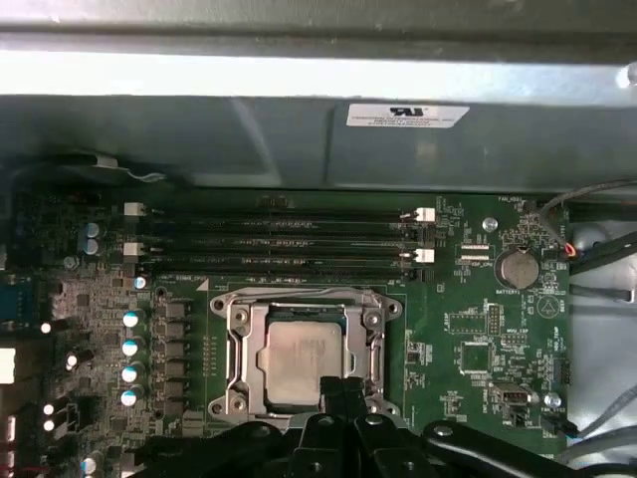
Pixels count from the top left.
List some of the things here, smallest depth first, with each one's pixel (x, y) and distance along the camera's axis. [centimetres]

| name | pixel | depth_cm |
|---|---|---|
| black cable | [629, 395] | 16.8 |
| black cable | [620, 442] | 16.9 |
| black cable | [542, 213] | 19.7 |
| cylindrical capacitor | [74, 359] | 20.0 |
| cylindrical capacitor | [54, 421] | 20.1 |
| cylindrical capacitor | [130, 396] | 20.3 |
| cylindrical capacitor | [51, 327] | 20.3 |
| cylindrical capacitor | [133, 372] | 20.3 |
| cylindrical capacitor | [130, 347] | 20.3 |
| cylindrical capacitor | [58, 404] | 20.4 |
| cylindrical capacitor | [131, 319] | 20.4 |
| cylindrical capacitor | [91, 246] | 20.5 |
| metal CPU socket bracket | [246, 312] | 20.6 |
| cylindrical capacitor | [93, 230] | 20.6 |
| black RAM slot | [394, 253] | 21.0 |
| green motherboard | [475, 334] | 21.3 |
| black cable | [584, 265] | 22.3 |
| black cable | [576, 290] | 22.4 |

